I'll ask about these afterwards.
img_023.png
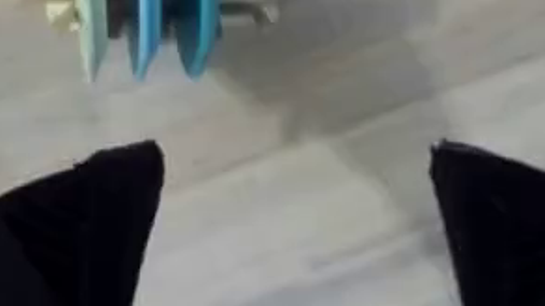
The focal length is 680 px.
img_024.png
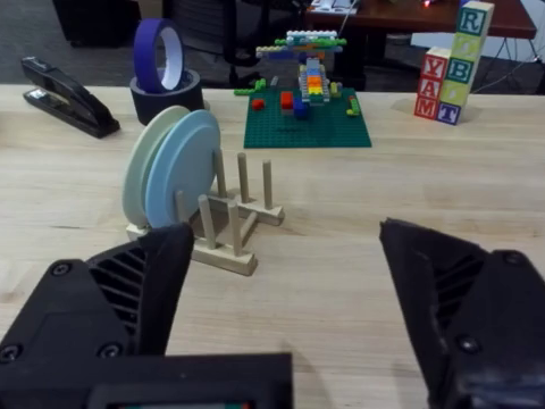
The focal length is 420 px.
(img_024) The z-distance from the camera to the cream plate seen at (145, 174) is thirteen inches.
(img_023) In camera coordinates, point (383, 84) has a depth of seventeen inches.
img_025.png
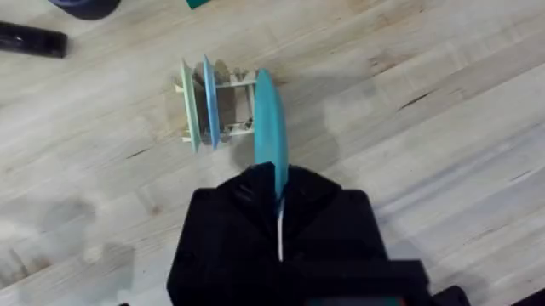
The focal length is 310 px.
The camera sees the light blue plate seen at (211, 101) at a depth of thirteen inches.
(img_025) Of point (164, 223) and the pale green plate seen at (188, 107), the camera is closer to the pale green plate seen at (188, 107).
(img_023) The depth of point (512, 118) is seventeen inches.
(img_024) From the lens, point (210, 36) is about seventy-four inches away.
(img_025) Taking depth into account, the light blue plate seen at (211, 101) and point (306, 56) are seven inches apart.
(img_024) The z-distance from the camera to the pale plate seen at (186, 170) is fourteen inches.
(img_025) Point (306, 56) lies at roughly eighteen inches from the camera.
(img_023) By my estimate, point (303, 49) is sixteen inches from the camera.
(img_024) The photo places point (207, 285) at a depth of fourteen inches.
